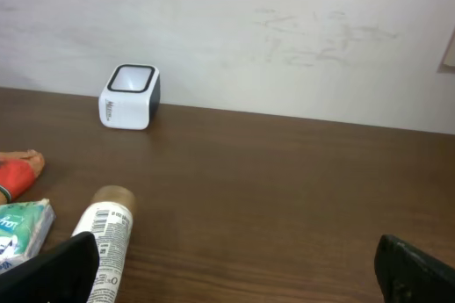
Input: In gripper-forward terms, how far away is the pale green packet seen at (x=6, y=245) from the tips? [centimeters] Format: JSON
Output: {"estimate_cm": 12.1}
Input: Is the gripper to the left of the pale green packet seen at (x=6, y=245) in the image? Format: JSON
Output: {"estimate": false}
